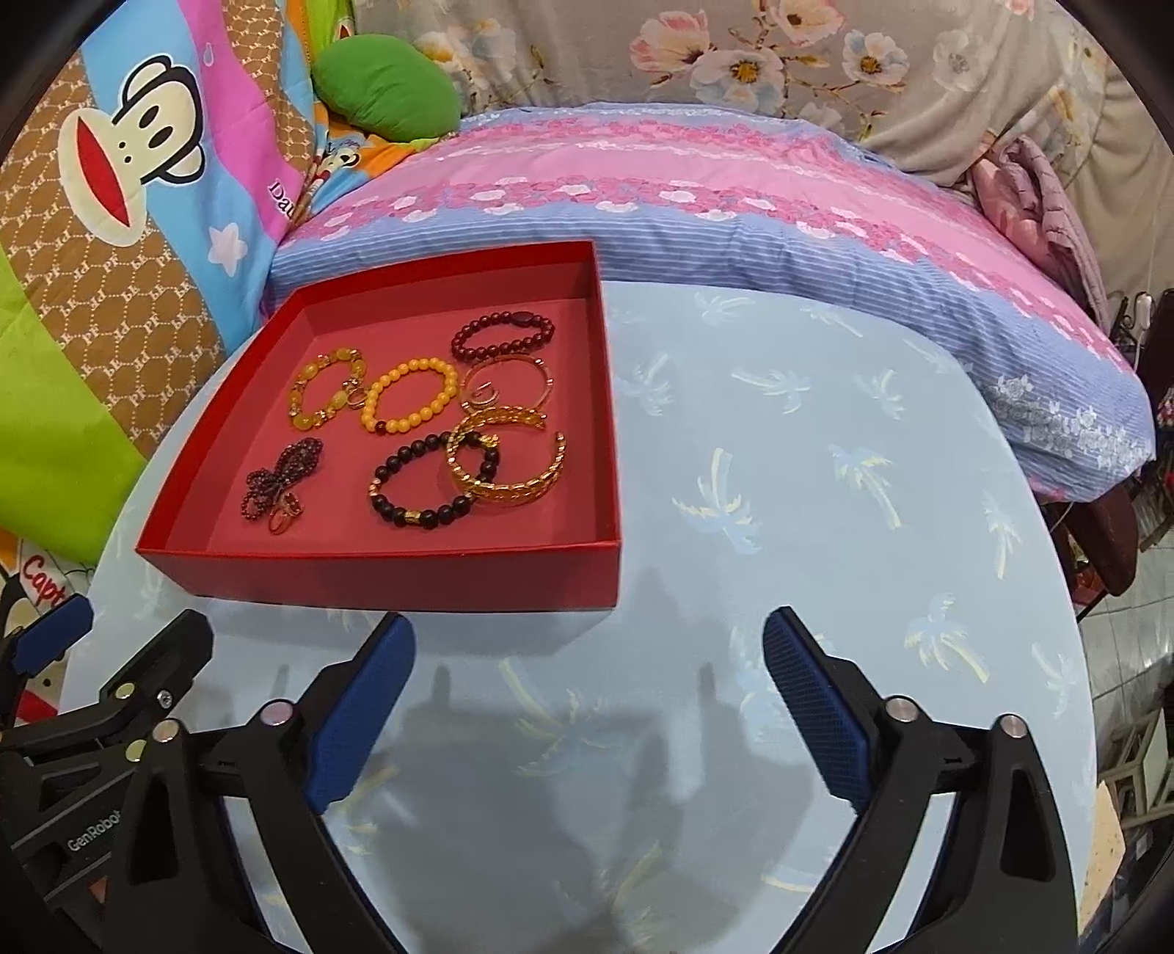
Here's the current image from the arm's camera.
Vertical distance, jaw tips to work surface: 0.045 meters
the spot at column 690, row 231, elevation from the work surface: 0.027 meters
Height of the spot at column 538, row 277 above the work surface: 0.020 meters
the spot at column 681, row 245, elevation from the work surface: 0.016 meters
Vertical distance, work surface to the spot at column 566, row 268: 0.026 meters
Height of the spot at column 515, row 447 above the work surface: 0.000 meters
